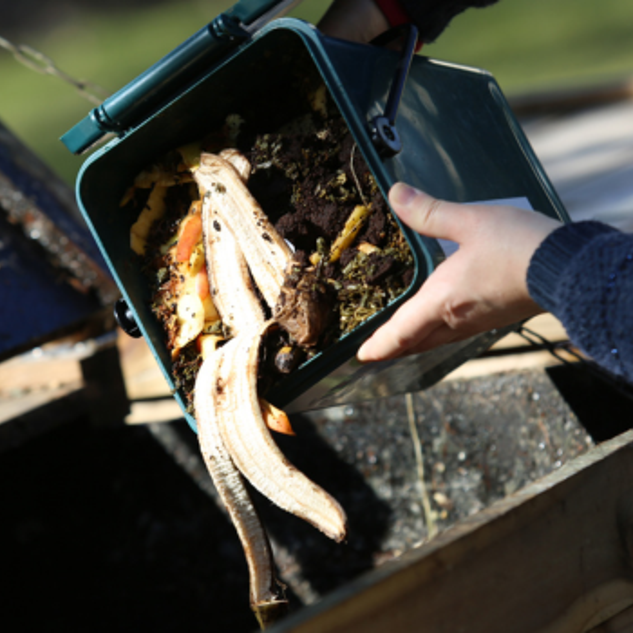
camera to the long banana peel strip at (234, 485) distance pls
Answer in centimeters. Just the number.
84.8

